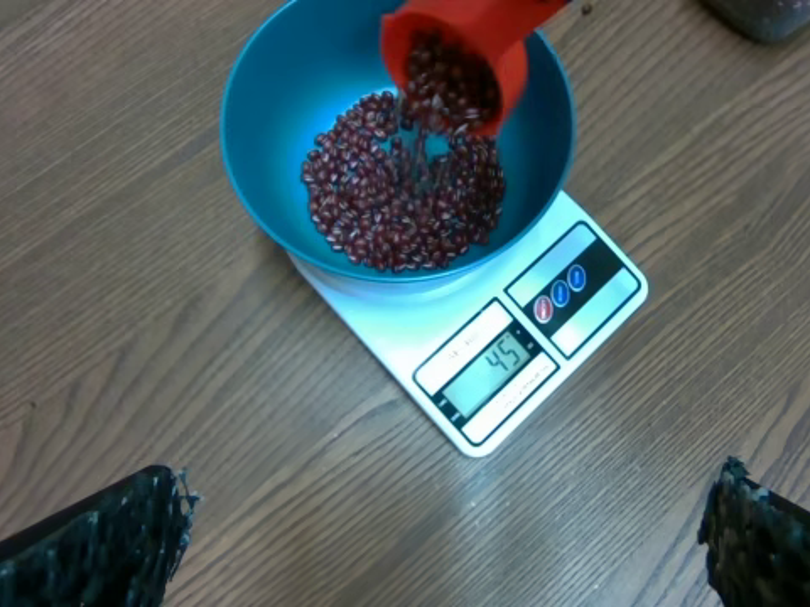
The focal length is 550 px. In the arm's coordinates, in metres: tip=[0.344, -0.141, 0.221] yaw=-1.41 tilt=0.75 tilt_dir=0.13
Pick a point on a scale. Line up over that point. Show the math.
Scale: at (480, 336)
Spot straight below the gripper: (437, 478)
Error right in the picture ≈ 0.023 m
Error up in the picture ≈ 0.077 m
Picture right, in the arm's axes = (cos(yaw), sin(yaw)) = (cos(-1.41), sin(-1.41)) = (0.160, -0.987)
Picture up, in the arm's axes = (-sin(yaw), cos(yaw)) = (0.987, 0.160)
Move = error right × picture right + error up × picture up = 0.023 × (0.160, -0.987) + 0.077 × (0.987, 0.160) = (0.080, -0.010) m
New position = tip + move = (0.344, -0.141) + (0.080, -0.010) = (0.424, -0.151) m
Distance to move = √(0.080² + (-0.010)²) = 0.081 m
Lined up before the move (within 0.02 m)? 0.081 ≥ 0.02, so no
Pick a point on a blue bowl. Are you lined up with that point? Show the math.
Blue bowl: at (307, 68)
Spot straight below the gripper: (437, 478)
Error right in the picture ≈ -0.075 m
Error up in the picture ≈ 0.213 m
Picture right, in the arm's axes = (cos(yaw), sin(yaw)) = (cos(-1.41), sin(-1.41)) = (0.160, -0.987)
Picture up, in the arm's axes = (-sin(yaw), cos(yaw)) = (0.987, 0.160)
Move = error right × picture right + error up × picture up = -0.075 × (0.160, -0.987) + 0.213 × (0.987, 0.160) = (0.198, 0.108) m
New position = tip + move = (0.344, -0.141) + (0.198, 0.108) = (0.542, -0.033) m
Distance to move = √(0.198² + 0.108²) = 0.226 m
Lined up (within 0.02 m)? 0.226 ≥ 0.02, so no
